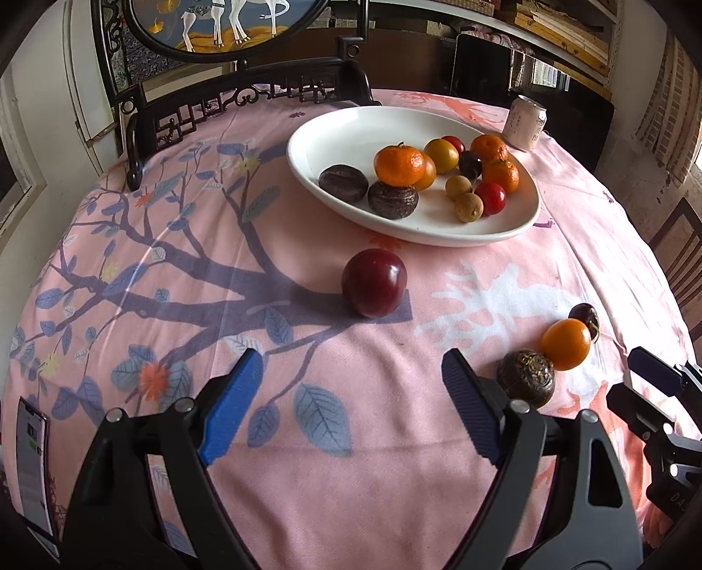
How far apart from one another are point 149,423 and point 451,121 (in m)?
0.408

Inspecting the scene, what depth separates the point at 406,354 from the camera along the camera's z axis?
6.09 inches

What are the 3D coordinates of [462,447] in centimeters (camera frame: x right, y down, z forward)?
(6.2, 9.1, 12.2)

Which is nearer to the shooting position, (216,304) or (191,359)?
(191,359)

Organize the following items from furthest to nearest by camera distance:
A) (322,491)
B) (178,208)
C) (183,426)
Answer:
(178,208), (322,491), (183,426)

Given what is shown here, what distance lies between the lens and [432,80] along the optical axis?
32.65 inches

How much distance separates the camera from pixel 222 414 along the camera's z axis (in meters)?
0.072

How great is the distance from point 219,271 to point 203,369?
75 millimetres

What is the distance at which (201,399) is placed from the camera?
7.5 cm

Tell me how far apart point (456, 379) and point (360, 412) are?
60 millimetres

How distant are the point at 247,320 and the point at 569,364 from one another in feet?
0.706

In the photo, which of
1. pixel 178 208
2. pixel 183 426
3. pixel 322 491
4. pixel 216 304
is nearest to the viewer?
pixel 183 426

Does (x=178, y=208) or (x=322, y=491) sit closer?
(x=322, y=491)

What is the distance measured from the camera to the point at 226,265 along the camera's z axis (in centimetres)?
18.7

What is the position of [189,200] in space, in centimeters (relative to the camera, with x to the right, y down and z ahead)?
(-16.8, -8.7, 23.5)

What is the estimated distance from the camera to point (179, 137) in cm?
30.6

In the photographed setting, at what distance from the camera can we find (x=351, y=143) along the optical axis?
0.282 meters

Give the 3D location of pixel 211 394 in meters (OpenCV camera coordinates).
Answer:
(-0.047, 0.037, 0.077)

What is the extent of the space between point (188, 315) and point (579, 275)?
0.341m

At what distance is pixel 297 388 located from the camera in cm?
14.1

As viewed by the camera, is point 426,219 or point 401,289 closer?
point 401,289

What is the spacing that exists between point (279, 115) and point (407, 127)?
210 millimetres

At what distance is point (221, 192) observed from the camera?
238 mm
